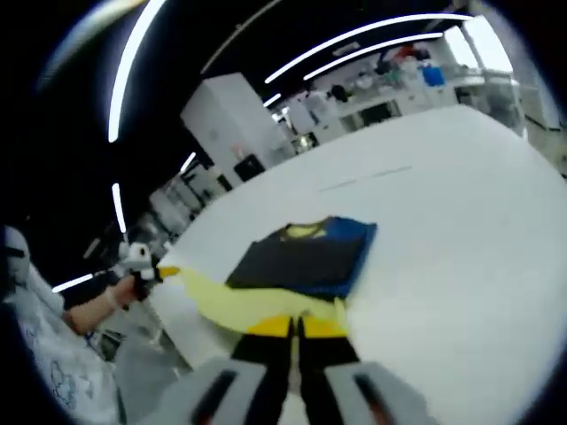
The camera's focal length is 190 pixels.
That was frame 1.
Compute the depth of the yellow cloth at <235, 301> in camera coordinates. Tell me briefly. Approximately 0.30 meters.
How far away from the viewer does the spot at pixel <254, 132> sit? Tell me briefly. That's 2.71 meters.
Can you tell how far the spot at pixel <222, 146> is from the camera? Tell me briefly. The spot at pixel <222, 146> sits about 2.81 meters away.
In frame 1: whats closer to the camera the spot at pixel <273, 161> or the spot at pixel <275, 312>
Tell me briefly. The spot at pixel <275, 312> is in front.
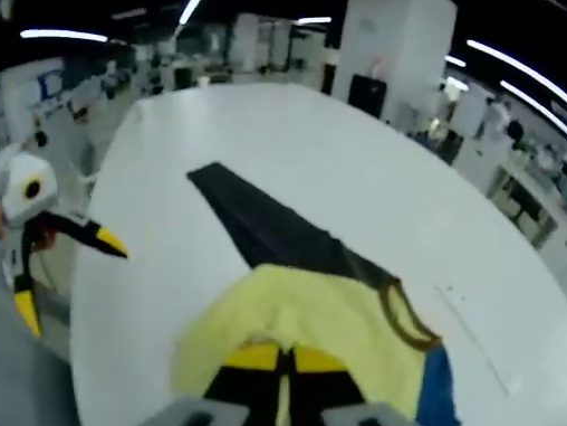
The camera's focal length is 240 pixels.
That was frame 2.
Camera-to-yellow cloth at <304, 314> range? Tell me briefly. 0.28 meters, roughly.
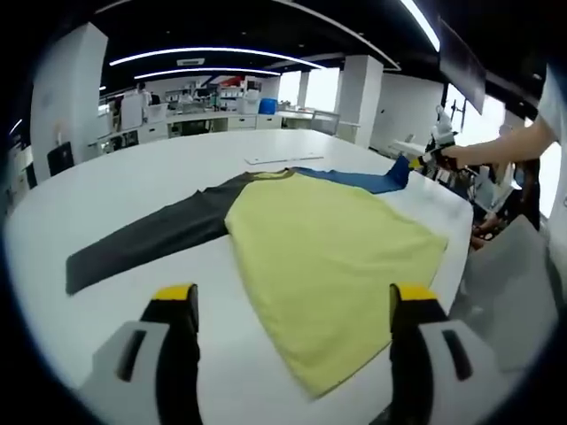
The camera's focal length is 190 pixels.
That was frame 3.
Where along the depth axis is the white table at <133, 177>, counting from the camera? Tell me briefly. It's roughly 0.40 meters from the lens.
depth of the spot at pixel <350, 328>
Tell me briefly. Depth: 0.16 meters.
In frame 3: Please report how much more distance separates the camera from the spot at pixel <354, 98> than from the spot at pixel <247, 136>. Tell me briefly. My estimate is 3.05 meters.
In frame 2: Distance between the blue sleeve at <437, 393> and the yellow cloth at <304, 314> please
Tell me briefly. 0.23 meters
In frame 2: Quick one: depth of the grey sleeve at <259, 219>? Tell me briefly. About 0.41 meters from the camera.
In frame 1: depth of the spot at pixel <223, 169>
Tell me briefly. Somewhere near 3.14 meters.
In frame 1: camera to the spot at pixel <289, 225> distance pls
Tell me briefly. Depth: 0.49 meters.
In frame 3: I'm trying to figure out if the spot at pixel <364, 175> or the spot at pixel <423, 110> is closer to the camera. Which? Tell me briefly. The spot at pixel <364, 175>, by the look of it.
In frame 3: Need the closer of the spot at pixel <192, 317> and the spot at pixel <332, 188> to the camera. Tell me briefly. The spot at pixel <192, 317> is nearer.
